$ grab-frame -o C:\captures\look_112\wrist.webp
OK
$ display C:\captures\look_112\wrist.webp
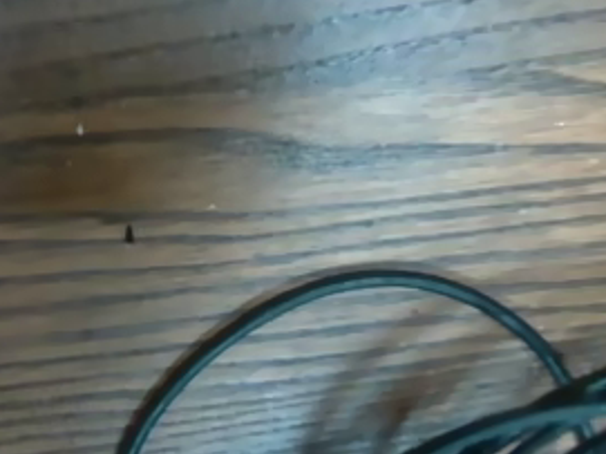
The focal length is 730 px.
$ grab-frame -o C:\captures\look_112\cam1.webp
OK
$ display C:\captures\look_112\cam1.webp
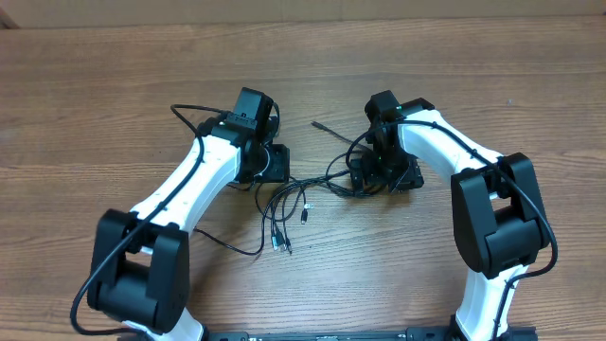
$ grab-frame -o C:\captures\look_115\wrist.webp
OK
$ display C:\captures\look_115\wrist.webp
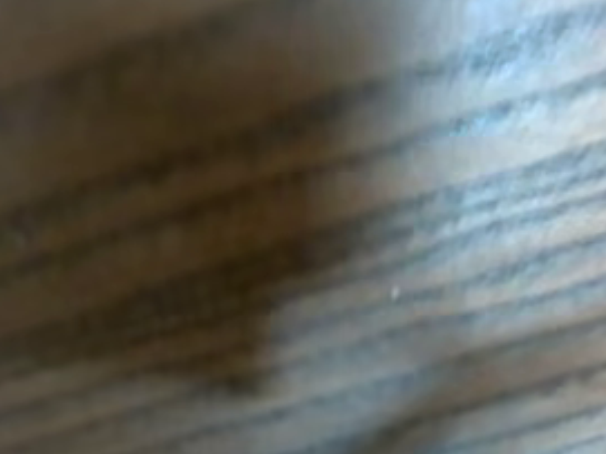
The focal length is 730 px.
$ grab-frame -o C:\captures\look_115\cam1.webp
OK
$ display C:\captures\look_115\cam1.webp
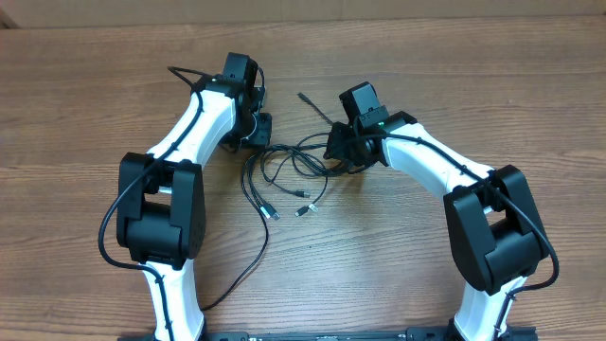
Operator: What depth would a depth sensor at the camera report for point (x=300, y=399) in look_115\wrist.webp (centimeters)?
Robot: 11.4 centimetres
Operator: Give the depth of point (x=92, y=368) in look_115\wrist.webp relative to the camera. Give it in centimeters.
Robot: 11.4 centimetres
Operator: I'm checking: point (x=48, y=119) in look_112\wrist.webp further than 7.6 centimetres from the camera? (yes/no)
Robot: yes
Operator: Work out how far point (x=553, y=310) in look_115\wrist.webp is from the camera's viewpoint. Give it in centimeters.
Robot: 11.0 centimetres
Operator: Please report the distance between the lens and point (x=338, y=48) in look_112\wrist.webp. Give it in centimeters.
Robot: 13.9 centimetres
